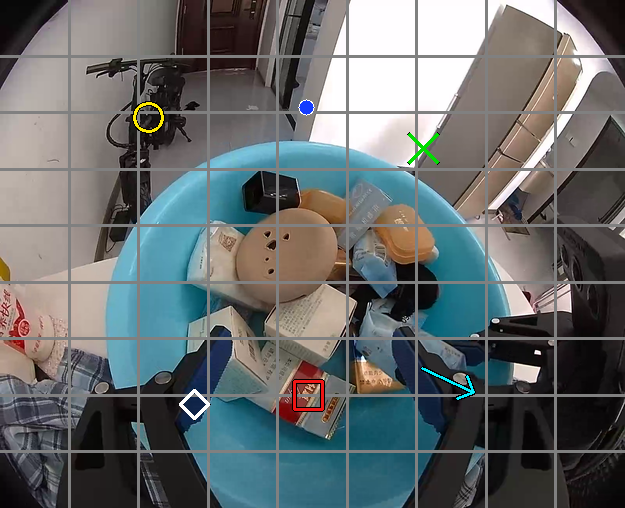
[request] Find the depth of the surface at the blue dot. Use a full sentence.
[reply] The distance from the camera to the surface at the blue dot is 125.9cm.
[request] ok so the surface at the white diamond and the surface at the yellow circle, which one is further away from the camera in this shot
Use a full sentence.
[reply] When the surface at the white diamond and the surface at the yellow circle are compared by camera distance, the farther is the surface at the yellow circle.
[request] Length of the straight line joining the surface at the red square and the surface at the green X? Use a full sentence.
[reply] The surface at the red square and the surface at the green X sit about 194.5cm from each other.
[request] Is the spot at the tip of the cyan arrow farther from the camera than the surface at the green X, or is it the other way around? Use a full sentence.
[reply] Measured from the camera, the farther of the spot at the tip of the cyan arrow and the surface at the green X is the surface at the green X.
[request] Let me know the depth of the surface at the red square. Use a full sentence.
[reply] Relative to the camera, the surface at the red square sits at a depth of 18.0cm.
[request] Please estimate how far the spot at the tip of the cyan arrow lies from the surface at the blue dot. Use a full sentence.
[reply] The 3D distance between the spot at the tip of the cyan arrow and the surface at the blue dot comes to 157.2cm.
